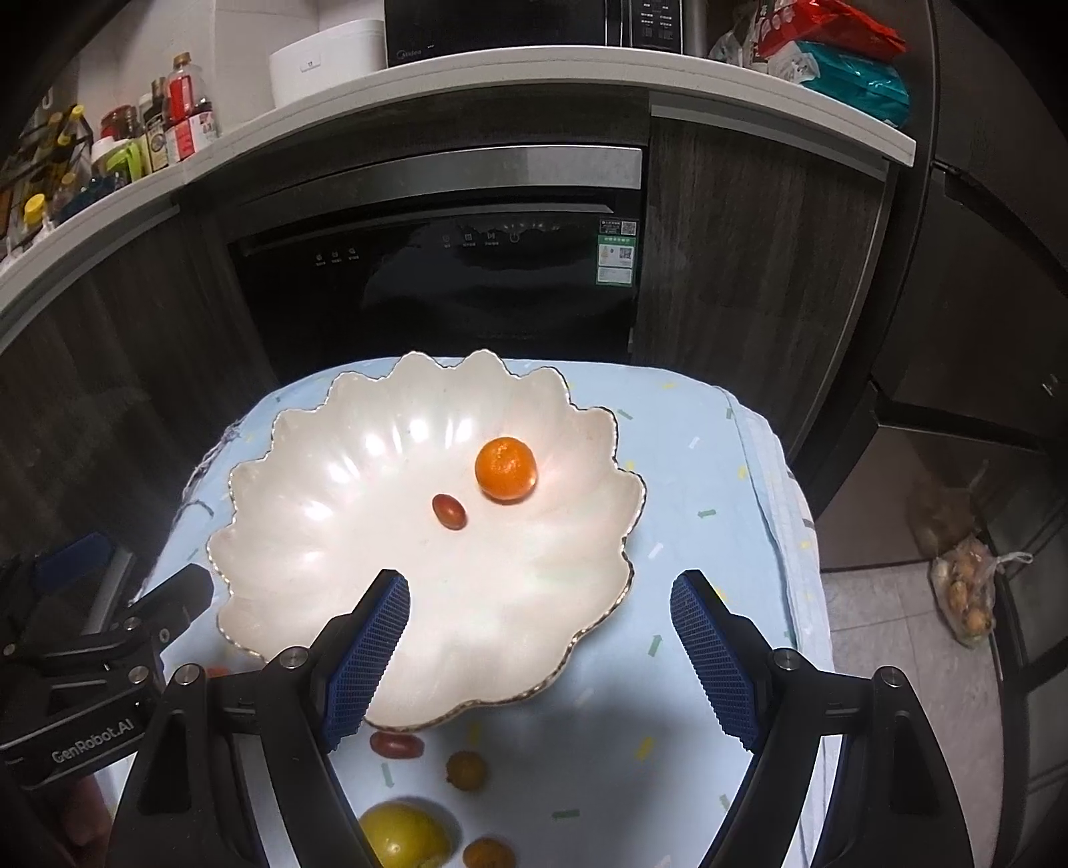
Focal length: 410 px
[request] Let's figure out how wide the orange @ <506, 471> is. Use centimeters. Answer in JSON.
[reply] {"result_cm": 4.3}
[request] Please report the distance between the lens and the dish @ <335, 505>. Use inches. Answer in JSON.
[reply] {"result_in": 11.7}
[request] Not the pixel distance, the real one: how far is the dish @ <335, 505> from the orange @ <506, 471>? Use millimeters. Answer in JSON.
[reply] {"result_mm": 144}
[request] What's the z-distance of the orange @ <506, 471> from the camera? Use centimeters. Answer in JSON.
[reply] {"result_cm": 28.2}
